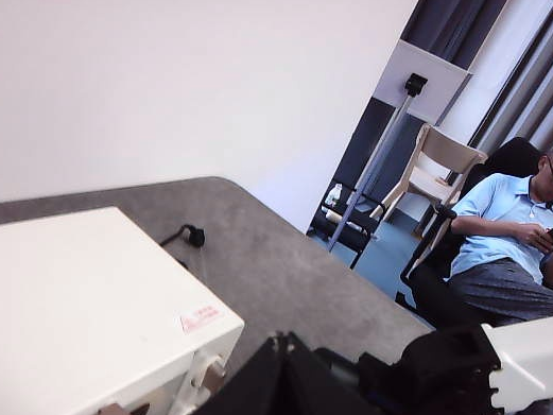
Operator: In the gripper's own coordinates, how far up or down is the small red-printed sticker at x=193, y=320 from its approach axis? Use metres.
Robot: Down 0.135 metres.
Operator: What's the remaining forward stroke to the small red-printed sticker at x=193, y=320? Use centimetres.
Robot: 27.2 centimetres.
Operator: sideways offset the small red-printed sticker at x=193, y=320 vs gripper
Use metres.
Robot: Left 0.080 metres.
